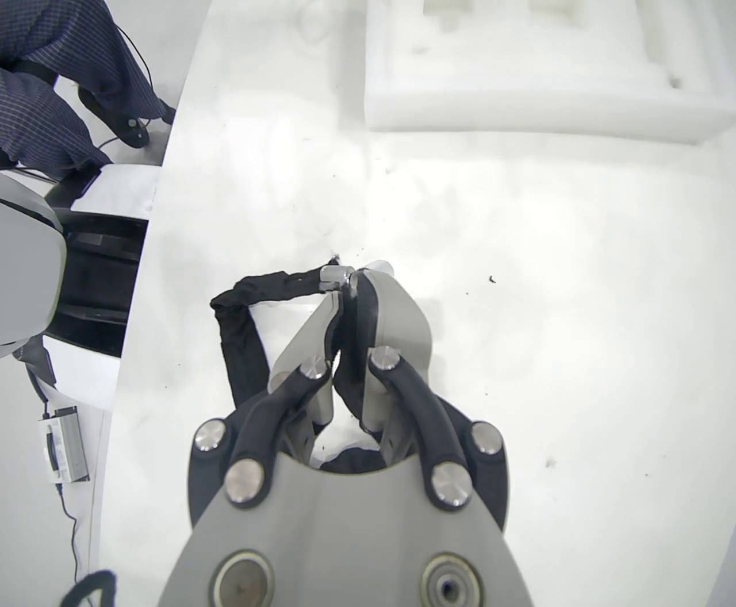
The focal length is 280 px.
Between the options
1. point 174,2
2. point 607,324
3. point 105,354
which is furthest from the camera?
point 174,2

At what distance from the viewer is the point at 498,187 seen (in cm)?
22.8

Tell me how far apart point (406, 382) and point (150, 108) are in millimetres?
1216

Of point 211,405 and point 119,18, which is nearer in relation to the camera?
point 211,405

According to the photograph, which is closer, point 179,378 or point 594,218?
point 594,218

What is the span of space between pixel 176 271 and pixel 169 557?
0.290m

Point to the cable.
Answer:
(237, 334)

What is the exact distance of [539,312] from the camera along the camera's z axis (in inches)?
8.52

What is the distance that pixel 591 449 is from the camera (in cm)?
20.2

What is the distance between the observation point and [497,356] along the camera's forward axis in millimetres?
220

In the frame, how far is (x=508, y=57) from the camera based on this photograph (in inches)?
7.61

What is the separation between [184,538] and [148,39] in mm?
1779

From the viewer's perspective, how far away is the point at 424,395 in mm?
72

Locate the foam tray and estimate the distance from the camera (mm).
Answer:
(539, 70), 188 mm

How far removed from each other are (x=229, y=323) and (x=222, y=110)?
224 mm

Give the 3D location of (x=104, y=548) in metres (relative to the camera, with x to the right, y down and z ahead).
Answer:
(-0.272, 0.281, 0.279)

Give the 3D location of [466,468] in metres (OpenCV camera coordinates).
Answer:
(0.026, 0.038, 0.059)

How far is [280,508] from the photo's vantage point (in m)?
0.054

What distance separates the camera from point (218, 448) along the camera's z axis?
7.0cm
